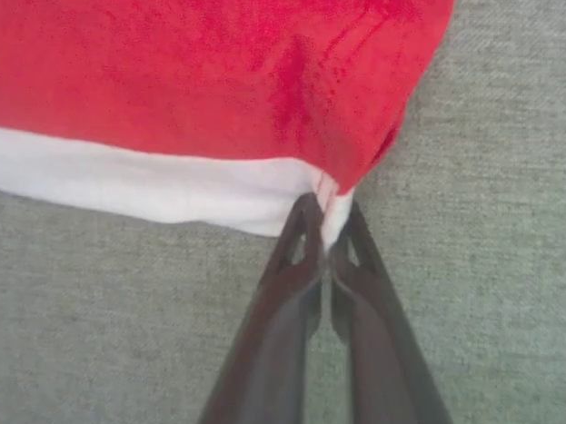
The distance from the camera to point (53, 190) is 11 cm.
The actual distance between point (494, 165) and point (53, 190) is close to 10 cm.
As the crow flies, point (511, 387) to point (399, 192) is 5 cm.
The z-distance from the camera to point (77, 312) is 12 cm.
